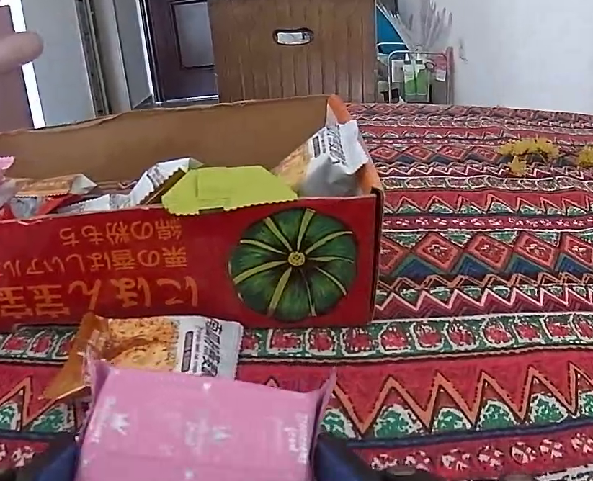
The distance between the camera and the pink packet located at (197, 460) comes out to 0.122 m.
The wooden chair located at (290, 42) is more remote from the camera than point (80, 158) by 0.777 m.
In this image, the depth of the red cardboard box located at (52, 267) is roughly 0.242 m.
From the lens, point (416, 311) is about 0.277 m away.
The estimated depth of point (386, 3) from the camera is 2.934 m.
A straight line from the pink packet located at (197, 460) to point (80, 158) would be 0.392 m long.
